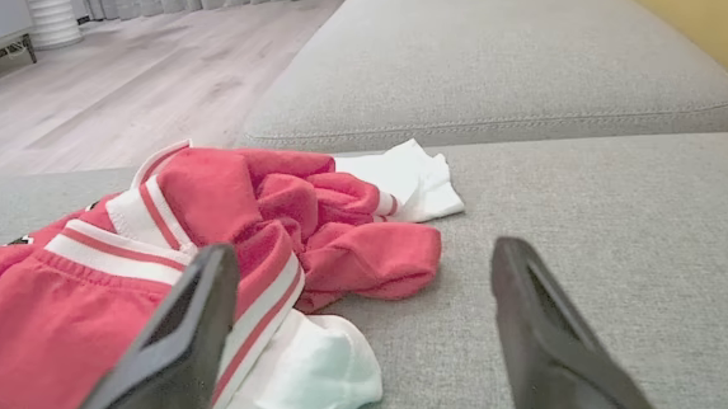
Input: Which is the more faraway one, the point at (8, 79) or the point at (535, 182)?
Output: point at (8, 79)
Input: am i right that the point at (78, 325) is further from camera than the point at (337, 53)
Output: No
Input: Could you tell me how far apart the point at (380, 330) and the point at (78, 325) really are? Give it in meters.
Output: 0.121
